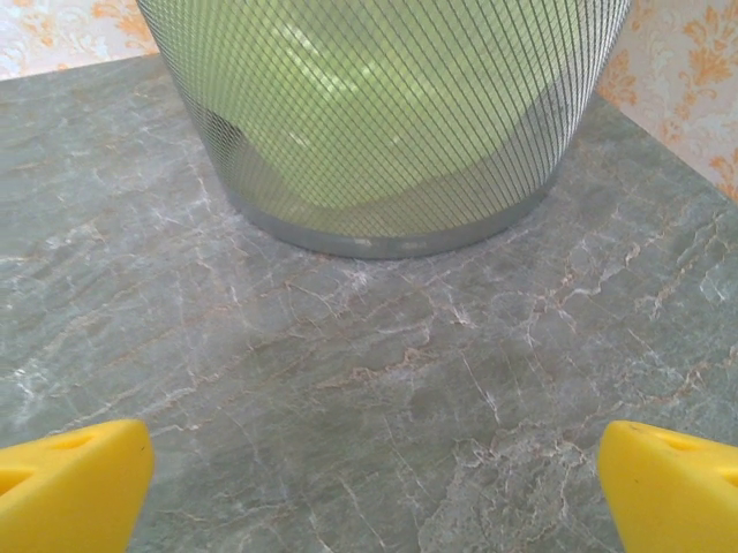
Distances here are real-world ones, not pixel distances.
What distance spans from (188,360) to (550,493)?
0.150 metres

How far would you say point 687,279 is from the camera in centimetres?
20.7

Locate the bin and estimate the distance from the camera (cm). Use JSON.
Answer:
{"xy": [381, 128], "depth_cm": 15.9}

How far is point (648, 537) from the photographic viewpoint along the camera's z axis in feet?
0.257

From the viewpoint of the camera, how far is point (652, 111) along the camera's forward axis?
336 millimetres

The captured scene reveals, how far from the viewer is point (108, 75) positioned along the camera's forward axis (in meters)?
0.359

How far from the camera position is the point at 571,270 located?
21.3 cm

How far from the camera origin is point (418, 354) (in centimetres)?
18.9

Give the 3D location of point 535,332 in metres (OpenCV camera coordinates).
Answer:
(0.069, 0.026, 0.193)

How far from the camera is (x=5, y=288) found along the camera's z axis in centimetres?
22.2

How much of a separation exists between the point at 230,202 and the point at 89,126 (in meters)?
0.147

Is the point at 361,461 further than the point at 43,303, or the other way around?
the point at 43,303

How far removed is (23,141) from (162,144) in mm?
100

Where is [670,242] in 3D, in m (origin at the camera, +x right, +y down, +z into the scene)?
(0.147, -0.015, 0.222)

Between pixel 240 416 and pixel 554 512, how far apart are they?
118 millimetres

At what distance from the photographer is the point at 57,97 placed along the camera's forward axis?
33.9 centimetres

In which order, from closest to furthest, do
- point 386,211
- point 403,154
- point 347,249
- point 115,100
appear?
point 403,154 < point 386,211 < point 347,249 < point 115,100

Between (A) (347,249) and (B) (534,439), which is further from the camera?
(A) (347,249)
